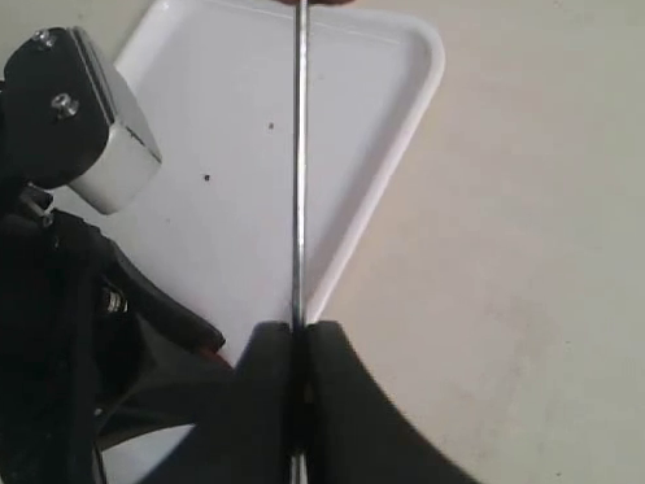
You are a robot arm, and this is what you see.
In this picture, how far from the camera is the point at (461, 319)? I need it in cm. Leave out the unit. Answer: 26.3
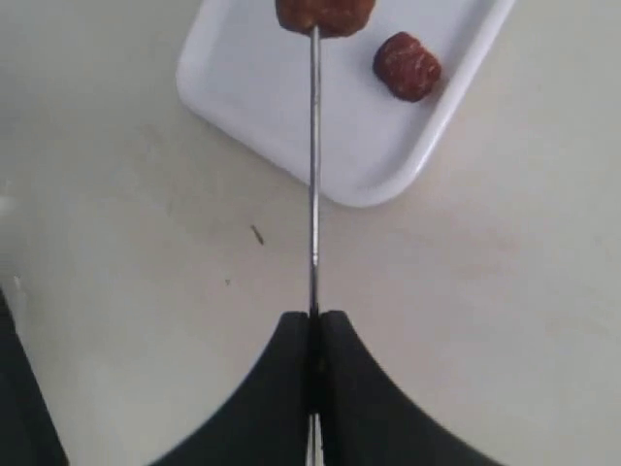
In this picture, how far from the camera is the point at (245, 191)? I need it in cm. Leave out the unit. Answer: 26.3
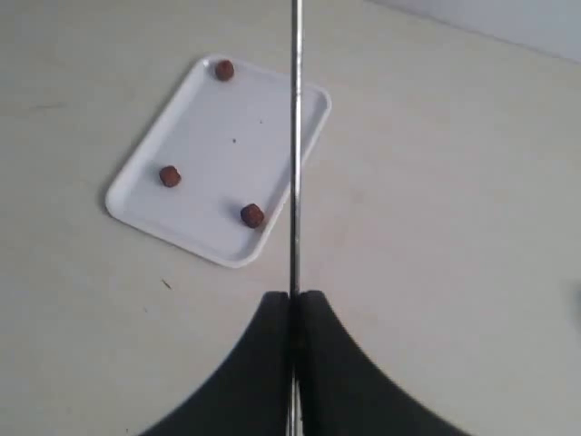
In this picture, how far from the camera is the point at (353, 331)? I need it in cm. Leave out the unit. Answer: 45.1
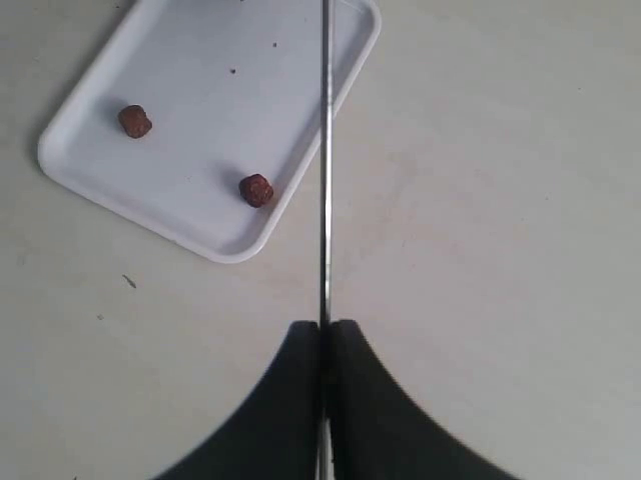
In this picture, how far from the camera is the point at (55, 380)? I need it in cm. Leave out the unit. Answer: 35.5
